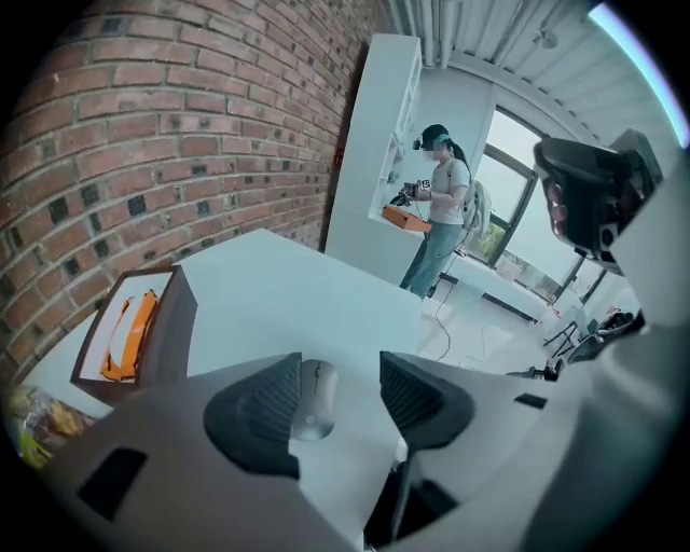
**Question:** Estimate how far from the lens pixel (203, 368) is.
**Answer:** 6.8 inches

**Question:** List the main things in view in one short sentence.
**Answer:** In view are a brick wall, a white table, a computer mouse, a box with an orange item in it, a person in a cap, a tall white shelf unit and windows.

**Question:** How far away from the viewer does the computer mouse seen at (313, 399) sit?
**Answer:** 6.4 inches

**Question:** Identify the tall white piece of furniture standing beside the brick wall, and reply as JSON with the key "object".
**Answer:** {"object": "shelf unit"}

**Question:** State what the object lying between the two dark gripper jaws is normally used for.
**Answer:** It is normally used to move a pointer and click on things on a computer screen.

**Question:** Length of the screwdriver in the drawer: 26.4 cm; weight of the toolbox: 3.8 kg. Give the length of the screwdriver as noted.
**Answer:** 26.4 cm

